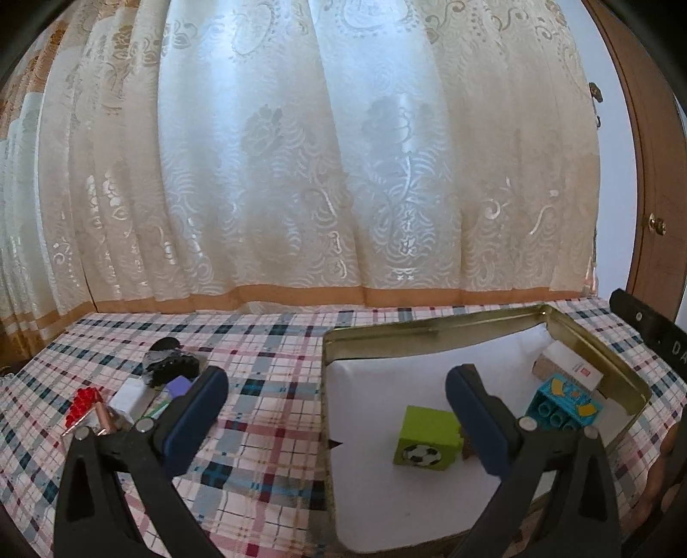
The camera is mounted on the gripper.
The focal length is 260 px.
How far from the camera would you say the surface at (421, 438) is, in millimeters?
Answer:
138 mm
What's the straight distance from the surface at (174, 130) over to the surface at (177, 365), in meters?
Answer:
0.320 m
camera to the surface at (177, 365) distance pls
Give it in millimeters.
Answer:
230 mm
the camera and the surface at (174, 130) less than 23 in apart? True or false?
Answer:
true
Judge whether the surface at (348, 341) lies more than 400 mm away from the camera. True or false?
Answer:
false
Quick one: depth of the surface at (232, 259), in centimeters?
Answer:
38.5 cm
